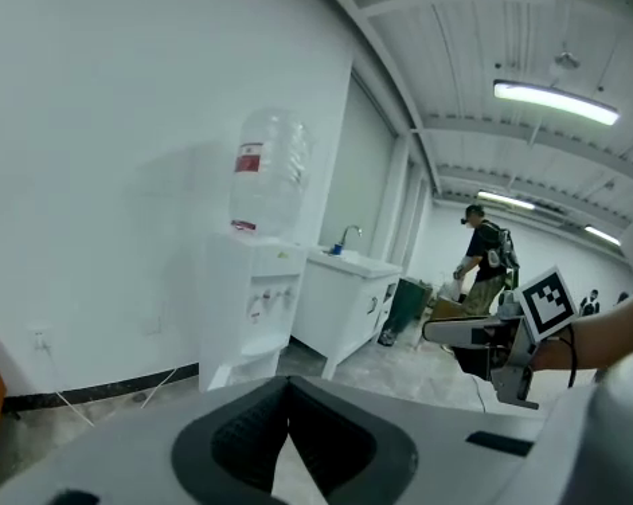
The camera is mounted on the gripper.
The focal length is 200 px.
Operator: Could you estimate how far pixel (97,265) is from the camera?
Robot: 49 cm.
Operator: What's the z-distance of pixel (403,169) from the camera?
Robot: 282 cm.
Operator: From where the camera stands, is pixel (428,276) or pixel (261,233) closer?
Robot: Pixel (261,233).
